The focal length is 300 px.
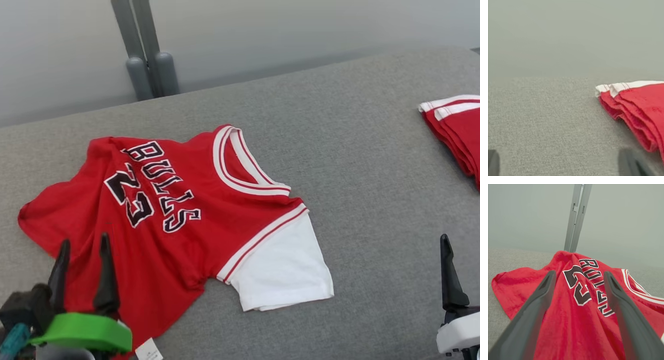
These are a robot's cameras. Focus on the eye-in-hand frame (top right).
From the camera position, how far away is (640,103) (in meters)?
0.33

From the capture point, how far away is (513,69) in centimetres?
78.7

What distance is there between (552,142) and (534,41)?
502 mm

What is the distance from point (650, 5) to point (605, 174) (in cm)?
64.5

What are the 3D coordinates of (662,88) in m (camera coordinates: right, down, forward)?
(0.101, 0.002, 0.369)

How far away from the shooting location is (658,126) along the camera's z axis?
0.29 m

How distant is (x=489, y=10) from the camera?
71.4cm

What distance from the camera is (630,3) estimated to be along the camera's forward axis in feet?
2.66

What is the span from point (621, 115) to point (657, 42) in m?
0.60

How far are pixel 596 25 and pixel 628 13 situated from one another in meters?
0.09

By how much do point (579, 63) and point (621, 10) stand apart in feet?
0.56

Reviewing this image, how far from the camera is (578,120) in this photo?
0.36 metres

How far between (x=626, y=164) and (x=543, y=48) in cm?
71.1

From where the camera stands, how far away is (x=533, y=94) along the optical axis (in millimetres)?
419

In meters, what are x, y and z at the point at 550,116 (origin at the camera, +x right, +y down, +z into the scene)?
(-0.031, 0.035, 0.362)

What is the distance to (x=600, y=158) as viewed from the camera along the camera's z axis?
29.5 centimetres

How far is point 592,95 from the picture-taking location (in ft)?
1.40

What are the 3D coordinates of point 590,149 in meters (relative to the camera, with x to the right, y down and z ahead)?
(0.015, 0.063, 0.307)
